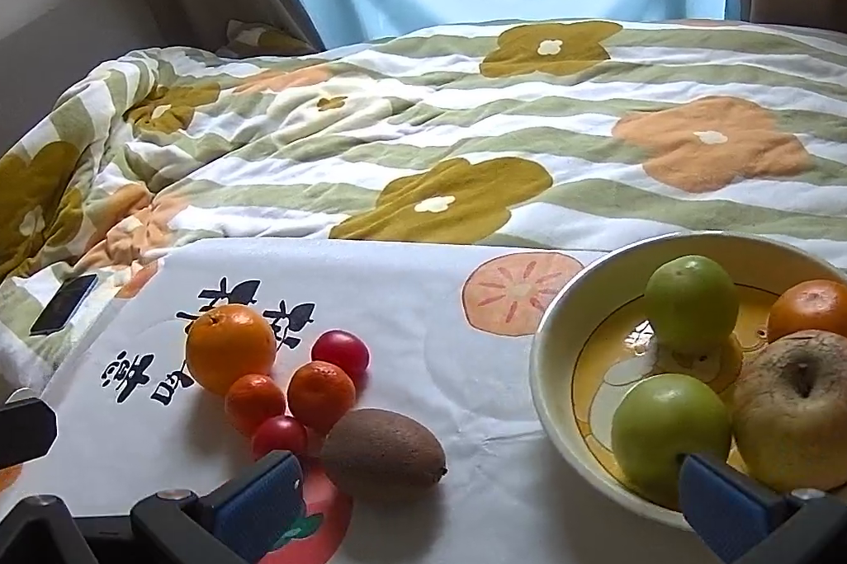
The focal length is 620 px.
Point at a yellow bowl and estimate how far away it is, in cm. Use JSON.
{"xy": [594, 317], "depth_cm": 35.6}
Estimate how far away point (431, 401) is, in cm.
35.0
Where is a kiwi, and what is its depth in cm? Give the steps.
Location: (379, 454)
Edge pixels: (381, 500), (385, 411)
Span in pixels = sqrt((385 - 381)**2 + (500 - 411)**2) = 89 px
True span ~ 4.5 cm
Distance from the camera = focal length * true span / span in pixels = 620 * 4.5 / 89 = 31.3 cm
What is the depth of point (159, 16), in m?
1.547
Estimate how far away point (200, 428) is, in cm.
36.3
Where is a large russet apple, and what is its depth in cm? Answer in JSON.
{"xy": [806, 406], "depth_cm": 22.6}
